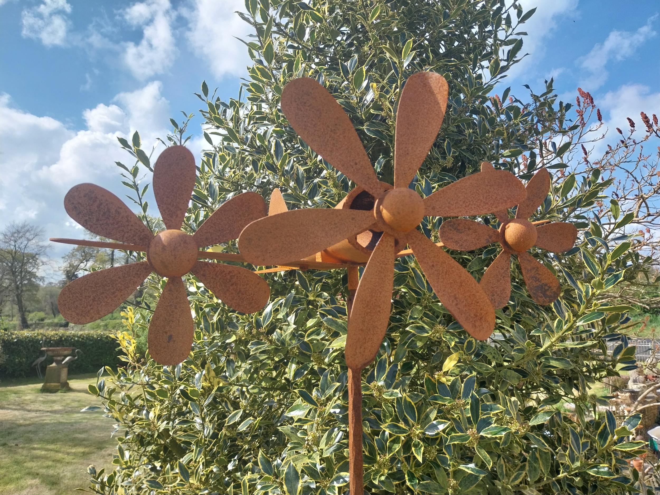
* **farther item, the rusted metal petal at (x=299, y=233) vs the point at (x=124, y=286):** the point at (x=124, y=286)
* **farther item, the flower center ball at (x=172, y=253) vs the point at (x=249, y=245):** the flower center ball at (x=172, y=253)
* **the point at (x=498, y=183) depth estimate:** 85.1 centimeters
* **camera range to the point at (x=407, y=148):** 82.4 centimeters
